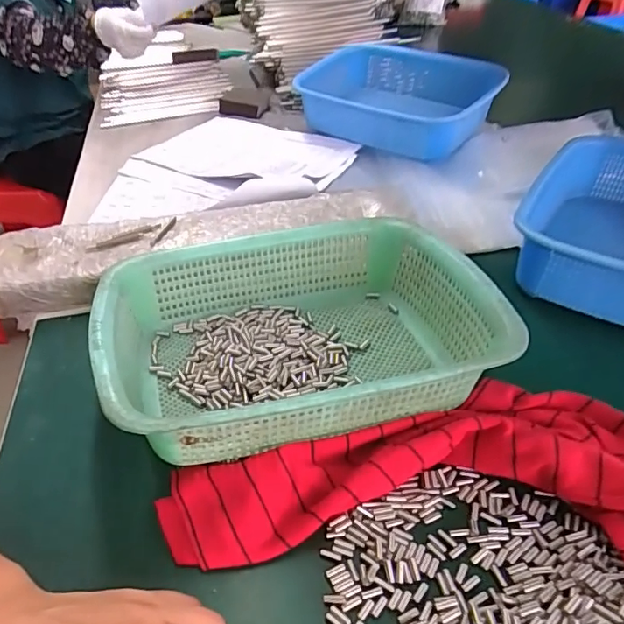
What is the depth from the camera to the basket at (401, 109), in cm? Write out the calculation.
Edges: (293, 81), (486, 118)
Real size across the view ≈ 31.6 cm
Size in pixels = √((486 − 293)² + (118 − 81)²) = 197 px
Focal length ≈ 520 px
Distance from the camera = focal length × real size / size in pixels = 520 × 31.6 / 197 = 83.4 cm
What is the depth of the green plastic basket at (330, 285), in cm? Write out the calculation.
Edges: (93, 378), (516, 309)
Real size across the view ≈ 34.9 cm
Size in pixels = √((516 − 93)² + (378 − 309)²) = 429 px
Distance from the camera = focal length × real size / size in pixels = 520 × 34.9 / 429 = 42.3 cm
